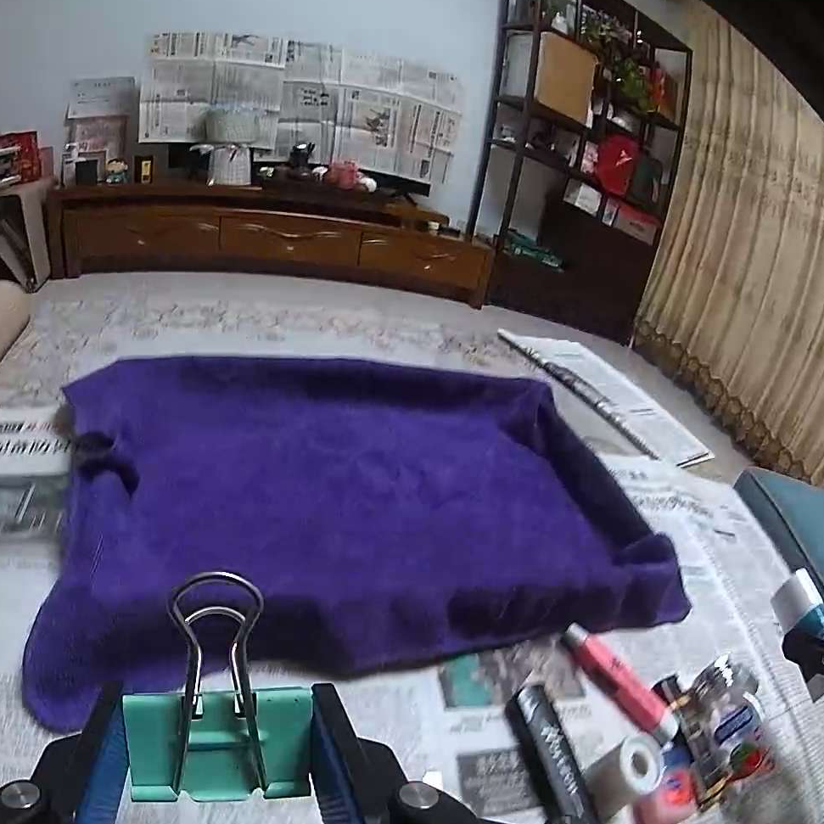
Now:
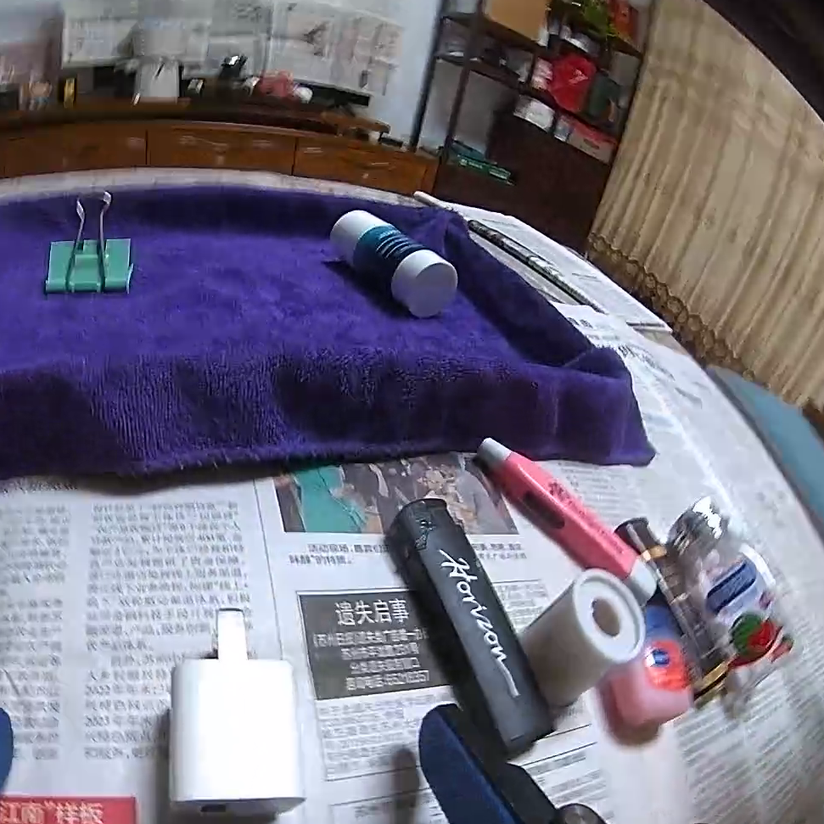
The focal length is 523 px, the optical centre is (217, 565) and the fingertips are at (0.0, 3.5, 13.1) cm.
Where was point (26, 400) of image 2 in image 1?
[284, 615]
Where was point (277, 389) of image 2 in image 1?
[449, 610]
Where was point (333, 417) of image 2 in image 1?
[479, 625]
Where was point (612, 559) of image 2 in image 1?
[648, 713]
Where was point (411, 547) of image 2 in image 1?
[522, 718]
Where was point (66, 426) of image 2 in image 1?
[308, 634]
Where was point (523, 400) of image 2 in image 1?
[600, 595]
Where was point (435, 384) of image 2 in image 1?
[545, 598]
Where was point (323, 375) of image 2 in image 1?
[478, 600]
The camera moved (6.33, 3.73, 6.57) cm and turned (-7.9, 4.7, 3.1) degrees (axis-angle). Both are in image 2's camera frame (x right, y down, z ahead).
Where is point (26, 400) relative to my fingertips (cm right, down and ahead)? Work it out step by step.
Same point in image 1: (284, 615)
Lens distortion: too large to triangulate
Estimated depth: about 13.6 cm
Right of the camera: about -5.4 cm
Down from the camera: about -4.7 cm
Offset = (right, down, depth) - fingertips = (-5.4, -4.7, 13.6) - (0.0, 3.5, 13.1) = (-5.4, -8.2, 0.5) cm
If I closed now, would that point be between the fingertips? no
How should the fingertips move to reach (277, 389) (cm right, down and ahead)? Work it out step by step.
Same point in image 1: (449, 610)
Lens distortion: too large to triangulate
Estimated depth: about 14.9 cm
Right of the camera: about 1.8 cm
Down from the camera: about -5.2 cm
Offset = (right, down, depth) - fingertips = (1.8, -5.2, 14.9) - (0.0, 3.5, 13.1) = (1.8, -8.7, 1.8) cm
If I closed now, would that point be between the fingertips? no
